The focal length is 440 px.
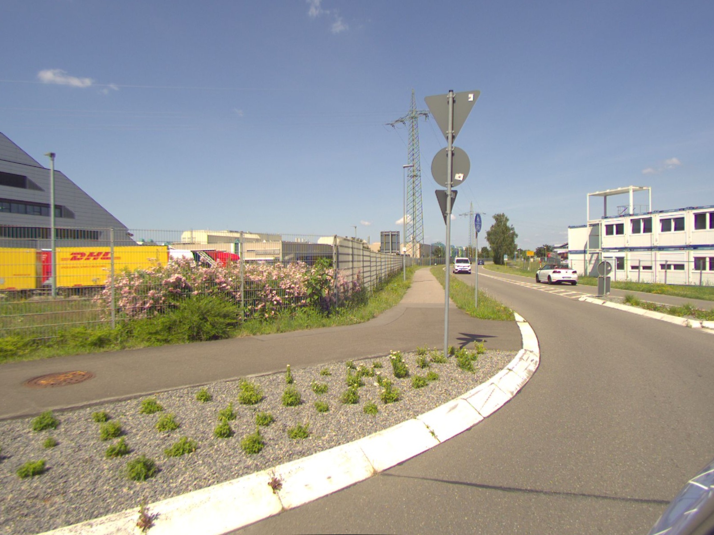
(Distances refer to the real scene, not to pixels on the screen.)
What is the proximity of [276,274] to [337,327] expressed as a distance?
333cm

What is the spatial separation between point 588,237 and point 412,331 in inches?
1811

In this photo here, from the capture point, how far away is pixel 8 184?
6958 centimetres

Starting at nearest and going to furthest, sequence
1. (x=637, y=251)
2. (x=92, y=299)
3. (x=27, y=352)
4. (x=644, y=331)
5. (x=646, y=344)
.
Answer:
1. (x=27, y=352)
2. (x=646, y=344)
3. (x=92, y=299)
4. (x=644, y=331)
5. (x=637, y=251)

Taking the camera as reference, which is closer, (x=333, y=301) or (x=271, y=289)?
(x=271, y=289)

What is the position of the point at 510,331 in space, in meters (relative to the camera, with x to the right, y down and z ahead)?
(3.27, 1.33, 9.54)

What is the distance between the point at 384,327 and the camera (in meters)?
9.74

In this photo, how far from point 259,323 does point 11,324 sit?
13.8ft

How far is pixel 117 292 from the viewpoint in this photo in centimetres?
906

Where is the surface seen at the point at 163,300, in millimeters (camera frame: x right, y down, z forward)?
(-3781, 619, 8540)

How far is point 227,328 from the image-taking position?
339 inches

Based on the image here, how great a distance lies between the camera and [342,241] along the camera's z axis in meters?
11.8

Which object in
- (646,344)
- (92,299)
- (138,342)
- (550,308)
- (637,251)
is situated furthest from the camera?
(637,251)

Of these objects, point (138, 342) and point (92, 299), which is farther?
point (92, 299)

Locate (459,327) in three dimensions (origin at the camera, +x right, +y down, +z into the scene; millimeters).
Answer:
(2287, 1286, 9955)

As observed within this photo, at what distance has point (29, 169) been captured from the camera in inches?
2857

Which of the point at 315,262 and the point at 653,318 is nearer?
the point at 315,262

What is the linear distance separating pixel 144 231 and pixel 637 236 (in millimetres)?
39036

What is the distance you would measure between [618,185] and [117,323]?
148 ft

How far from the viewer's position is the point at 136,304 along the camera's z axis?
8.41 metres

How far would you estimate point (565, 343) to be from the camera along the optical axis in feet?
27.1

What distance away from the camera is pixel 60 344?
7.24 meters

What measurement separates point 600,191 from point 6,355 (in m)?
48.4
